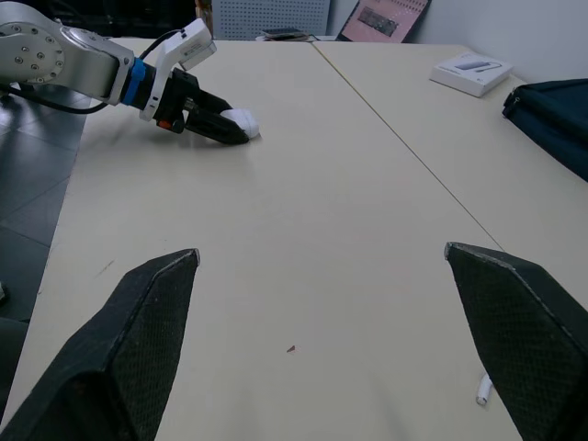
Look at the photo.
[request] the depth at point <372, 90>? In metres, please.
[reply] 0.604 metres
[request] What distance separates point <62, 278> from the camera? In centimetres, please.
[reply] 27.1 centimetres
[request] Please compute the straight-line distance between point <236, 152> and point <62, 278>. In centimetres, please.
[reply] 22.1 centimetres
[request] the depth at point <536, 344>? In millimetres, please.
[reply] 67 millimetres
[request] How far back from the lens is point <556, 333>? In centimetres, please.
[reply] 6.2 centimetres
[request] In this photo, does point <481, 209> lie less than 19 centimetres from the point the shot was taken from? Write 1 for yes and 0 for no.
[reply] 0
